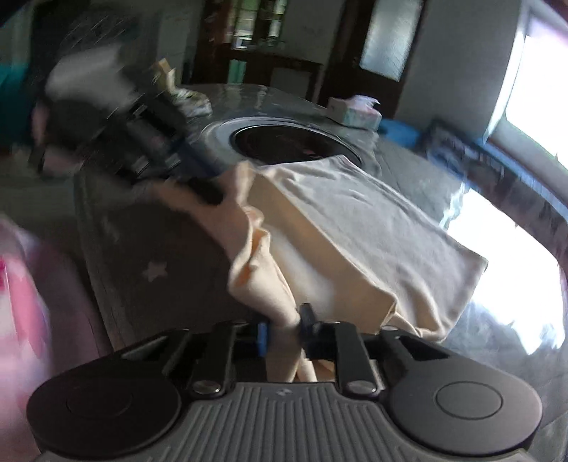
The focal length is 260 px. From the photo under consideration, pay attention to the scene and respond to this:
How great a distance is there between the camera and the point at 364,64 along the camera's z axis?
7.039 feet

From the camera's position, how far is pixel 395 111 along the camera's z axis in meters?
1.902

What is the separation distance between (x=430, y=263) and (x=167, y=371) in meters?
0.269

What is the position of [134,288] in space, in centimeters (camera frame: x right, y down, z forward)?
(-11.3, 3.2, 17.4)

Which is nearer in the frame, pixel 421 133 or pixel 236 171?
pixel 236 171

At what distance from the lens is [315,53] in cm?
219.1

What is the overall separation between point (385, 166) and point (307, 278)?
0.357 metres

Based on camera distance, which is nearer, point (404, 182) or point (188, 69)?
point (404, 182)

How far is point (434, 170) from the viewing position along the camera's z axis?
52.4cm

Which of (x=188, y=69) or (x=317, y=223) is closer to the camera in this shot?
(x=317, y=223)

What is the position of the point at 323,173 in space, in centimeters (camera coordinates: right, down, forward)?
(5.4, -10.0, 35.4)

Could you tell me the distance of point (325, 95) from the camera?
2.408m

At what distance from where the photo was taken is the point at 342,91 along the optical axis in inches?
94.83

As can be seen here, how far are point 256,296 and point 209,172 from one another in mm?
115

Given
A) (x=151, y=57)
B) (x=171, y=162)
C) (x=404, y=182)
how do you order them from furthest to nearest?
(x=151, y=57), (x=404, y=182), (x=171, y=162)

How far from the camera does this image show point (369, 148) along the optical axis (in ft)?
1.685

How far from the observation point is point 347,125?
2.020 feet

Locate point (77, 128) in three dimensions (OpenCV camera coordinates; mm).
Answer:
(-133, -75, 117)

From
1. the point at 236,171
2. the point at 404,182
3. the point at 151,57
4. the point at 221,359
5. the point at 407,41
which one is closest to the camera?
the point at 221,359

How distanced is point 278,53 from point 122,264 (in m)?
3.041

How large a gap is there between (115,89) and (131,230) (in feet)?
0.425

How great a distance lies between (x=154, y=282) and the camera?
182mm

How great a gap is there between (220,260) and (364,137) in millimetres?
525
